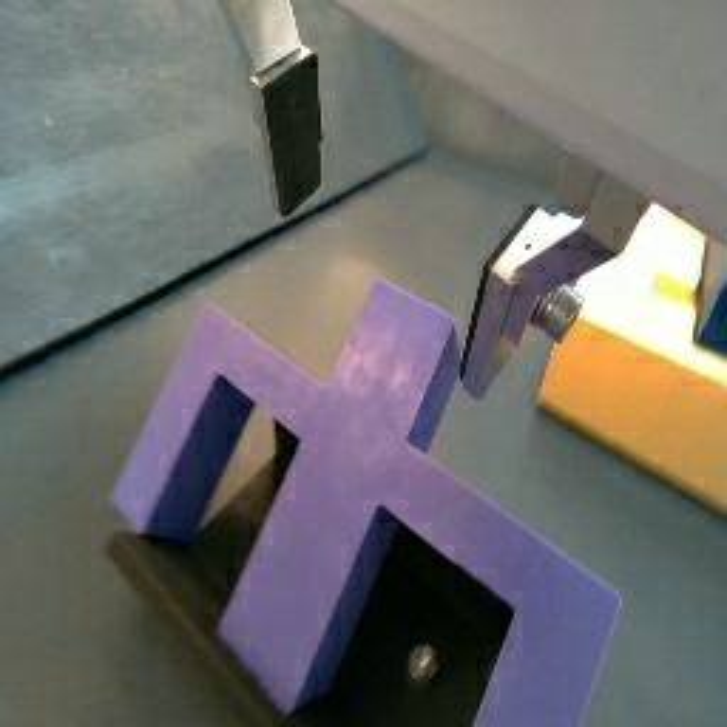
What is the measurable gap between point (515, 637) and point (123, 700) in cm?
13.3

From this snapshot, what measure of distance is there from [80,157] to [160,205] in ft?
0.172

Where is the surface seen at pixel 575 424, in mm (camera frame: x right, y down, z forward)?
(127, 27, 256)

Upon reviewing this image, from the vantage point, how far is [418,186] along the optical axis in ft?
1.627

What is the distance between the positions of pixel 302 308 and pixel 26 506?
7.15 inches

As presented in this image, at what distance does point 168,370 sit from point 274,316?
7.6 centimetres

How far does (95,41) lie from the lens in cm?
31.6

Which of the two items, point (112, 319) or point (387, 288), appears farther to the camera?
point (112, 319)

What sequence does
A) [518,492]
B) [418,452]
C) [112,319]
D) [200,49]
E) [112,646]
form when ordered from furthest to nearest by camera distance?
[200,49] → [112,319] → [518,492] → [112,646] → [418,452]

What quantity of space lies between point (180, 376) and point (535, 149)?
457mm

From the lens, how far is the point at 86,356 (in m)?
0.266

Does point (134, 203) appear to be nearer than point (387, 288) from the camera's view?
No

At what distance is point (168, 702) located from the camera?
153 mm

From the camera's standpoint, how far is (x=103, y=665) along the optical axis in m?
0.159

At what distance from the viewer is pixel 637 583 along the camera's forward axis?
197mm

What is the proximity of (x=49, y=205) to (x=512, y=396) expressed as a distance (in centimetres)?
30.2

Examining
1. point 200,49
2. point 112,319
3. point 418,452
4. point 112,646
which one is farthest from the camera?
point 200,49

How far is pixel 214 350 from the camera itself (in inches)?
6.61

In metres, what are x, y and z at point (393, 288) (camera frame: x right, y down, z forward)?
(0.013, -0.019, 0.150)

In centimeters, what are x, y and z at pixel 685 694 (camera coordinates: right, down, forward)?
(12.6, 9.5, 16.8)

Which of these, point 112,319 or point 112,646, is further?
point 112,319

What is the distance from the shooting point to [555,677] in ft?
0.352

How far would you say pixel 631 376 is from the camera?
0.228 metres
